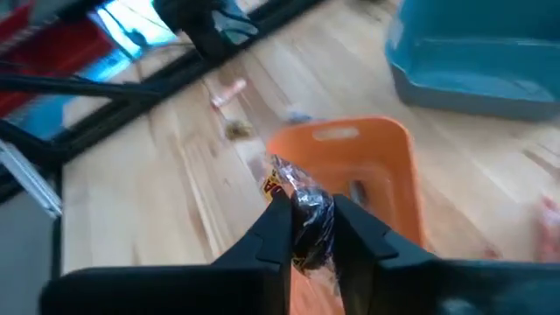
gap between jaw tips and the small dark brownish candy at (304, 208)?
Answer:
1.8 cm
